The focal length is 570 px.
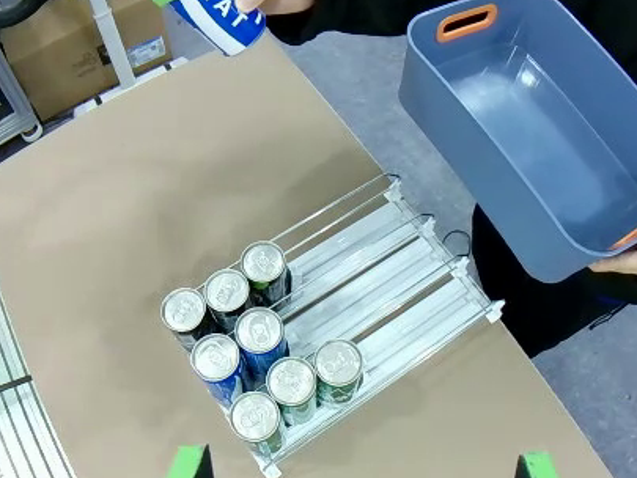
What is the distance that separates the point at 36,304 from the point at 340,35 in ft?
5.92

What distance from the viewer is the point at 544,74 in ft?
1.94

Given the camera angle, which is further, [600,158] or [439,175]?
[439,175]

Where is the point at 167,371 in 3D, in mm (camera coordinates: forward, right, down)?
(710, -200, 171)

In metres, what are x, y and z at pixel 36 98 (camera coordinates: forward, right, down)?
(1.902, -1.051, -0.548)

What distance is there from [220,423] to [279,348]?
0.548 feet

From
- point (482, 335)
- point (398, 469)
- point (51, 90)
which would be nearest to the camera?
point (398, 469)

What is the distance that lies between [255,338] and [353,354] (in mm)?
103

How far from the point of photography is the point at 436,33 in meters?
0.54

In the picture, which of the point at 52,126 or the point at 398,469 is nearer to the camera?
the point at 398,469

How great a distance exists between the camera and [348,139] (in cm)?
87.9

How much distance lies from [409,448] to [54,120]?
1.94m

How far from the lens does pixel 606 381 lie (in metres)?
1.62

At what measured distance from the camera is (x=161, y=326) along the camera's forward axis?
29.10 inches

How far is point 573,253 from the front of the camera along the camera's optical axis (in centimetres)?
43.6

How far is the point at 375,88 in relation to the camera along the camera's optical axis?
2114 millimetres

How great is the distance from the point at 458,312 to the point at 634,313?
1.34 meters

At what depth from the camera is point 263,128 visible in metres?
0.89

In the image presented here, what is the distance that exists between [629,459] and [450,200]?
1.05 meters

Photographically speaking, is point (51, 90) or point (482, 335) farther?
point (51, 90)

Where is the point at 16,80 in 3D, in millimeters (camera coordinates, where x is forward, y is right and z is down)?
(1711, -1036, -566)

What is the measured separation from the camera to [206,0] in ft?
1.42

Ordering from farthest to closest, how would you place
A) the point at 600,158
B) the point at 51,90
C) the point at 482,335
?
the point at 51,90 > the point at 482,335 > the point at 600,158
